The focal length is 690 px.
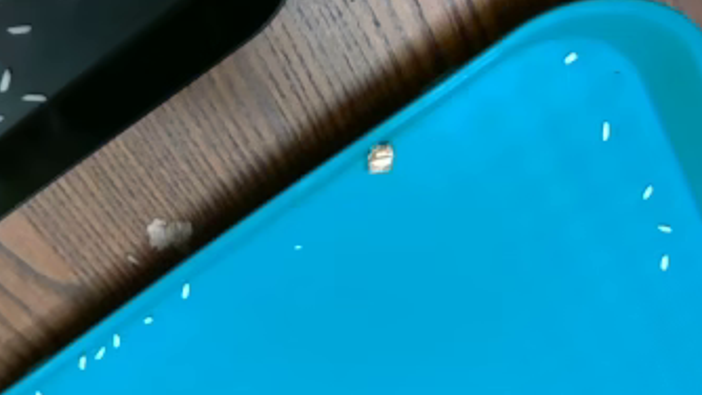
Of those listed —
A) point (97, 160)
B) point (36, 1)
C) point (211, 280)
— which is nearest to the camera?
point (36, 1)

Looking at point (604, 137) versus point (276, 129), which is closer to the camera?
point (276, 129)

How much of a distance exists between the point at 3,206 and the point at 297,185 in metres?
0.088

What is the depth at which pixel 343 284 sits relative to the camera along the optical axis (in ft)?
0.817

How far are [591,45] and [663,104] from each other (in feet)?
0.115

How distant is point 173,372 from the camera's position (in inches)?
9.73

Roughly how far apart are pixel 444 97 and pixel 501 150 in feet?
0.098

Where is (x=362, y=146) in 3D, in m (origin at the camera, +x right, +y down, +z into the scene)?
(0.003, -0.016, 0.220)

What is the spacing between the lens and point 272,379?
260 mm

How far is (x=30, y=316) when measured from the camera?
22.7 cm

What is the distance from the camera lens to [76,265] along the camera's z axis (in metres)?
0.223

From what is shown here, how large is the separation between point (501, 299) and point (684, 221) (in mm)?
72

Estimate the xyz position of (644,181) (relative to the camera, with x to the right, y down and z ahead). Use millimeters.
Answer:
(101, -5, 262)

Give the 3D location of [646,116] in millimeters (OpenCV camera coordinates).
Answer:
(97, -26, 249)

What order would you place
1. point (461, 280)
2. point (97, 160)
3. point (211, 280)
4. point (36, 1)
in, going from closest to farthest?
1. point (36, 1)
2. point (97, 160)
3. point (211, 280)
4. point (461, 280)

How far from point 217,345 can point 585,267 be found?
142 millimetres

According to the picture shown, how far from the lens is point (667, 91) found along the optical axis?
0.789 ft

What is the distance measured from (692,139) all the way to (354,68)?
11.8 centimetres

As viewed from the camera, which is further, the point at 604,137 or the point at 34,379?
the point at 604,137

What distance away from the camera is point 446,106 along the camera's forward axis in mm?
228

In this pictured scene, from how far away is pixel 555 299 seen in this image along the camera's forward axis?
27.7cm

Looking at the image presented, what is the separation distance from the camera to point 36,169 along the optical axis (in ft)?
0.594

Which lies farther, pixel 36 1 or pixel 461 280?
pixel 461 280
